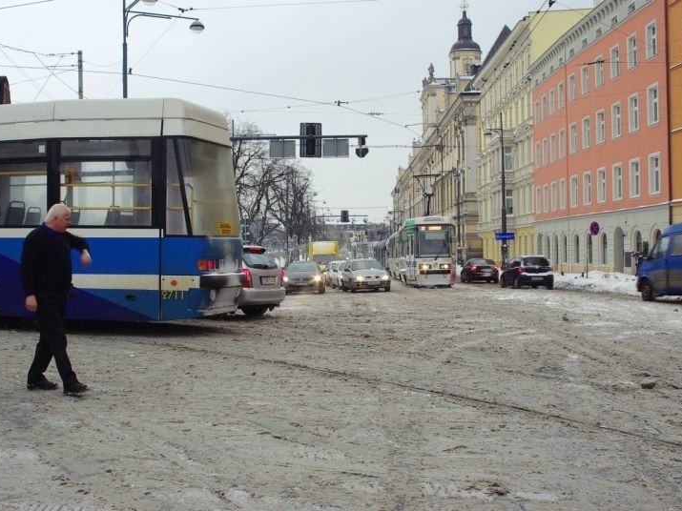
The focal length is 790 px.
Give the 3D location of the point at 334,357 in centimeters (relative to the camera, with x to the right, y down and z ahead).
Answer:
(-9, 142, 1102)

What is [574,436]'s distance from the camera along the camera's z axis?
20.1 feet

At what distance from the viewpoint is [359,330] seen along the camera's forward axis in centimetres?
1508

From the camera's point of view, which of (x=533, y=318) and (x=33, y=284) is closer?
(x=33, y=284)

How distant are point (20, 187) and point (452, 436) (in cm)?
1006

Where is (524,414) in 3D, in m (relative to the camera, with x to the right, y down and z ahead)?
(1.62, 1.41, 6.96)

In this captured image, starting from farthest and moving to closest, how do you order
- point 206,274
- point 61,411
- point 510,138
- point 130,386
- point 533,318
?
point 510,138 > point 533,318 > point 206,274 > point 130,386 > point 61,411

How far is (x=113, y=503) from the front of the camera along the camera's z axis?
4.51m

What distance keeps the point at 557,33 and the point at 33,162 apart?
56.9m

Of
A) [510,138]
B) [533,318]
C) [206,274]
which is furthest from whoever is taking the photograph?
[510,138]

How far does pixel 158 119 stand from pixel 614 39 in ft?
128

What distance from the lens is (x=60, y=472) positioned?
5117 millimetres

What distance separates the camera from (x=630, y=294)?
29.7 m

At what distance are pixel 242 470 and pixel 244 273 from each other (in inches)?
464

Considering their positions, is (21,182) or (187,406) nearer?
(187,406)

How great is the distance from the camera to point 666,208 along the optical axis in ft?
130

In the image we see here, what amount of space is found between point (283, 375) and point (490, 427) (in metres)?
3.40

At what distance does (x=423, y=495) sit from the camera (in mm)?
4651

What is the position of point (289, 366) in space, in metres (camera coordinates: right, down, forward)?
(-0.66, 1.41, 10.00)

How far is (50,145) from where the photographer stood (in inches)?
520

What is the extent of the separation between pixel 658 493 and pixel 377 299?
71.2 feet

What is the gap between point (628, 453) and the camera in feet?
18.4
